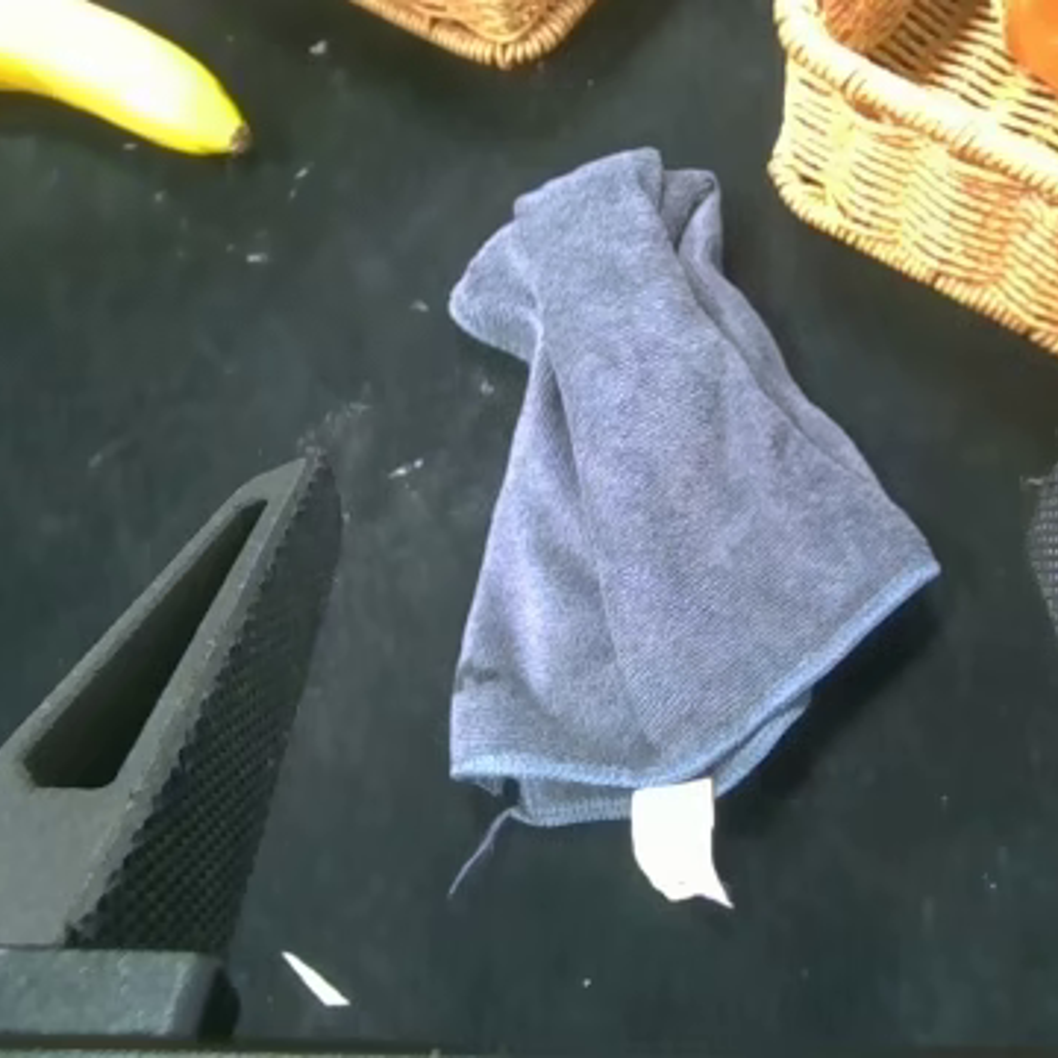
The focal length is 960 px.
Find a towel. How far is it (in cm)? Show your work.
Location: (665, 518)
Opposite edges: (695, 171), (695, 894)
Size in pixels = 894 - 171 = 723 px
Physical size ≈ 20.8 cm
Depth = focal length × physical size / size in pixels = 960 × 20.8 / 723 = 27.6 cm
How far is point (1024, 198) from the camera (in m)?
0.239
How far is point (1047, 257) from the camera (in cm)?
25.3
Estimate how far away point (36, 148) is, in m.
0.361
